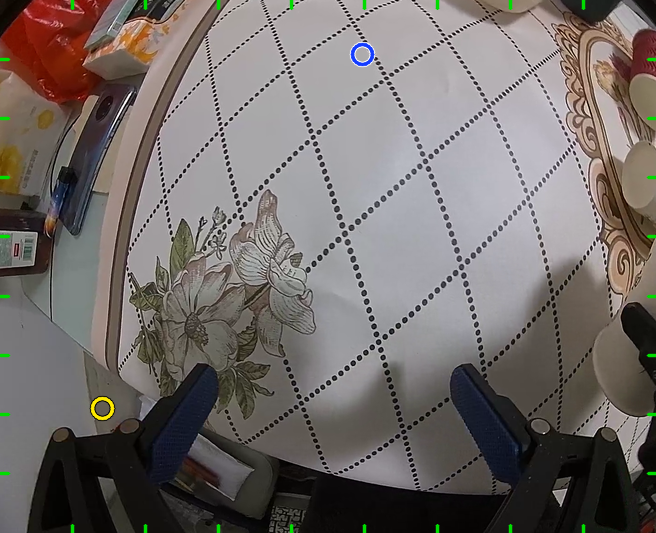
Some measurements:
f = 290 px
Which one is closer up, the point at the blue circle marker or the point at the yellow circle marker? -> the point at the blue circle marker
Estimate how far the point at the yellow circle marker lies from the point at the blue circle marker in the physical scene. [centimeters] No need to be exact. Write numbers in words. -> seventy-eight centimetres
